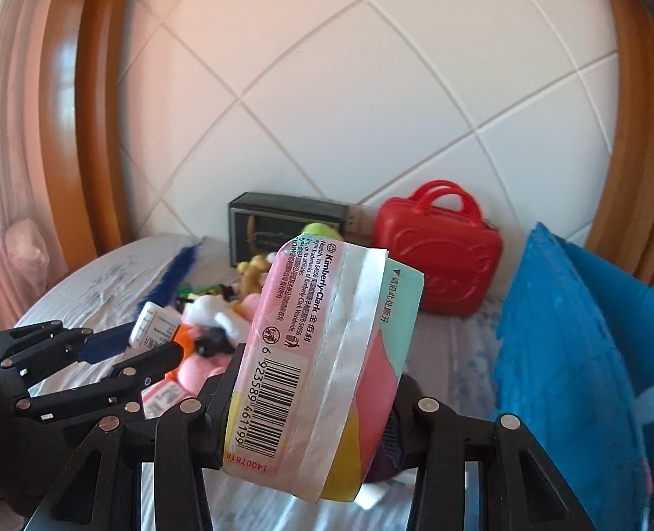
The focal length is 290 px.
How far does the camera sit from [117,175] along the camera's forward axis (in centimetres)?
71.1

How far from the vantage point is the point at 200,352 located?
385 mm

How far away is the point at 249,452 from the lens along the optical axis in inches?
2.48

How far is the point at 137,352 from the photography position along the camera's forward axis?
140mm

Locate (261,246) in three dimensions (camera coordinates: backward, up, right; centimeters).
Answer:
(-67.6, 4.7, -15.8)

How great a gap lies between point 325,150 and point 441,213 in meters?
0.316

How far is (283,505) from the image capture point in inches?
10.55

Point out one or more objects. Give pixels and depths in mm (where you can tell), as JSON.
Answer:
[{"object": "pink Kotex pack", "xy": [320, 367], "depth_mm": 68}, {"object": "blue bag", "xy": [579, 376]}]

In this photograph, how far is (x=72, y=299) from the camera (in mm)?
515

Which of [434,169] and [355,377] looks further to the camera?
[434,169]

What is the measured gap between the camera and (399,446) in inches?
2.55

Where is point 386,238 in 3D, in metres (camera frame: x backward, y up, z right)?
(-0.579, 0.055, 0.122)

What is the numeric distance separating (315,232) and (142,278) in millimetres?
475

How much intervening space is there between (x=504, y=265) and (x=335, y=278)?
834mm

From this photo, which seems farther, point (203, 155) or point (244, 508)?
point (203, 155)

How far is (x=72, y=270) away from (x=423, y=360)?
131.2cm

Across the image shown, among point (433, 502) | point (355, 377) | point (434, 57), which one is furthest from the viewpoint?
point (434, 57)

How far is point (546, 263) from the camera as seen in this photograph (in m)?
0.332
